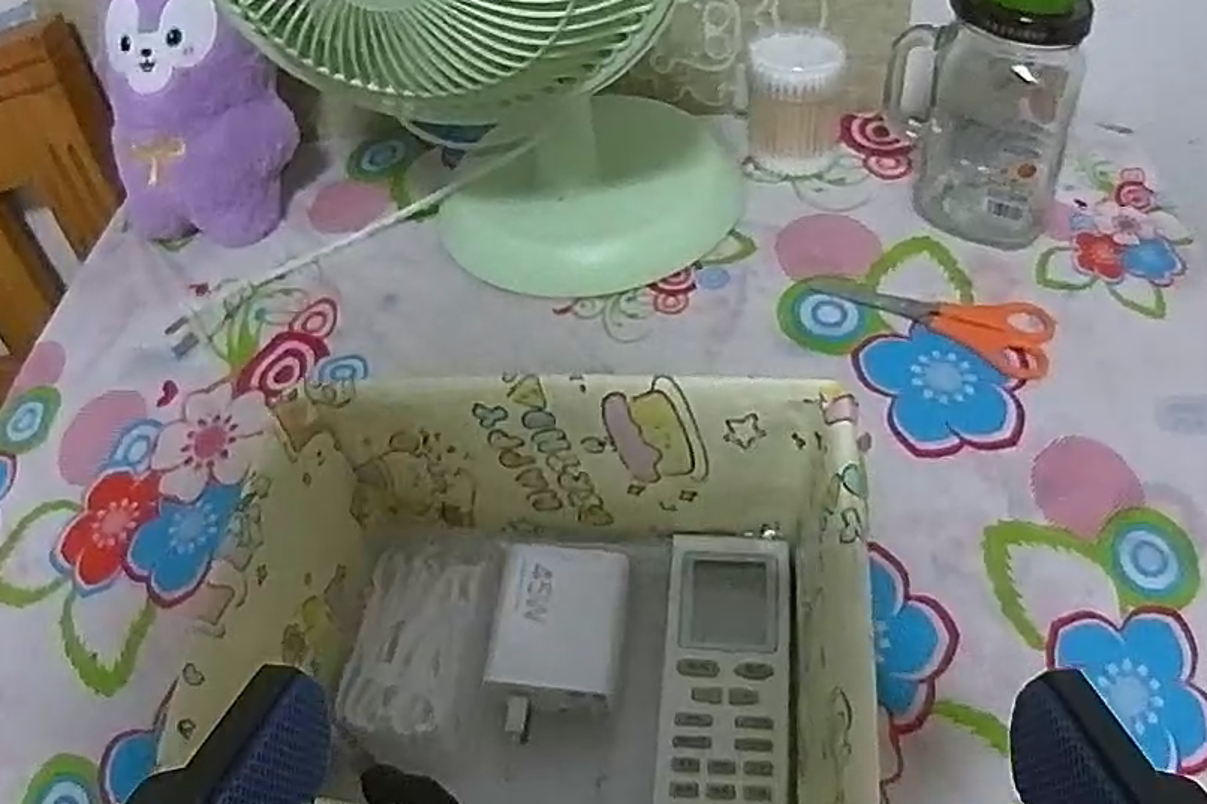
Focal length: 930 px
I'd like to know the width of the white charger.
Options: 0.210 metres | 0.096 metres | 0.044 metres | 0.457 metres

0.044 metres

What depth would a depth sensor at the camera report for the flowered cloth?
Options: 0.363 metres | 0.170 metres

0.363 metres

Order the purple plush and the white charger by distance to the camera: which is closest?
Options: the purple plush | the white charger

the white charger

